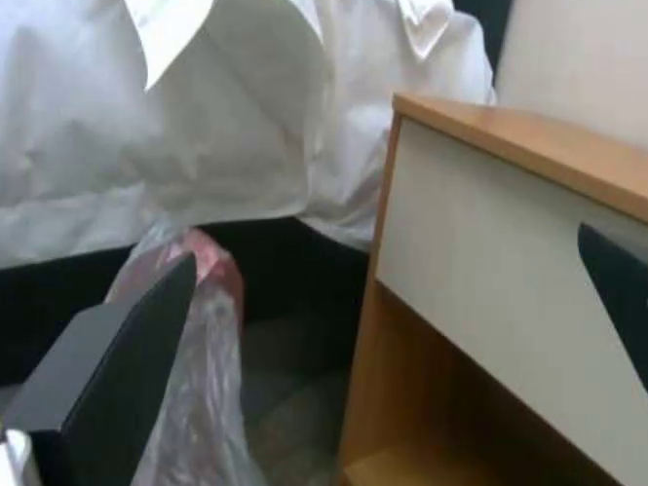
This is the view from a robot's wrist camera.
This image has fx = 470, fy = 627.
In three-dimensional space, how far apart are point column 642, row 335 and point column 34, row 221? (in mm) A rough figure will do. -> roughly 404 mm
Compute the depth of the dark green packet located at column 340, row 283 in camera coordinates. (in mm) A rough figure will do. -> I can't see the dark green packet here.
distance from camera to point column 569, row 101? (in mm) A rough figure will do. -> roughly 692 mm
